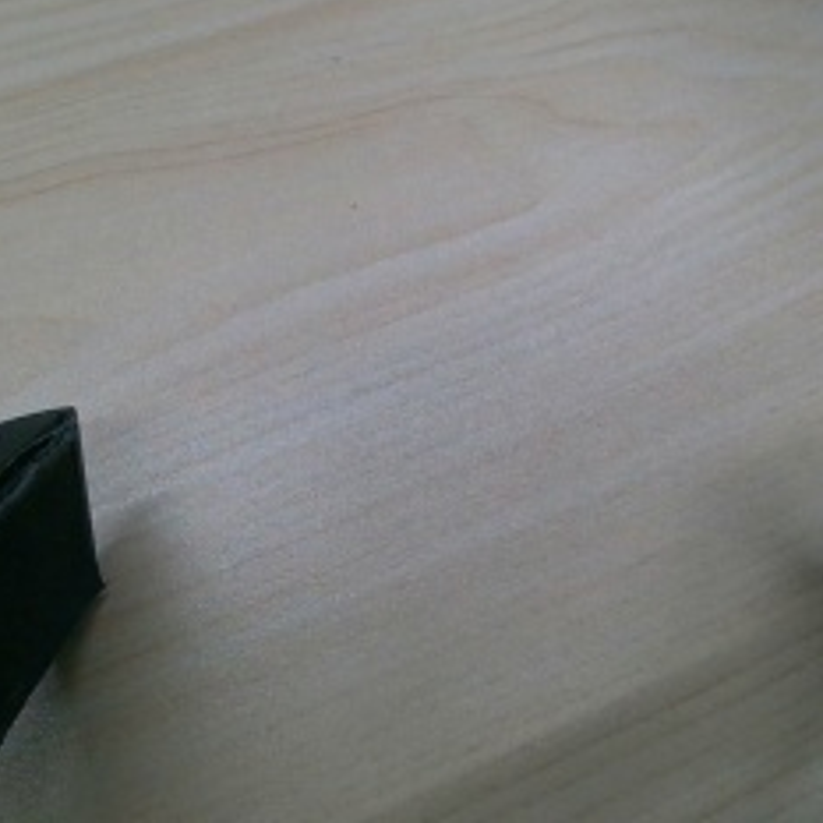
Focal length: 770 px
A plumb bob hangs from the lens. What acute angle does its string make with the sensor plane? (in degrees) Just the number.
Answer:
65
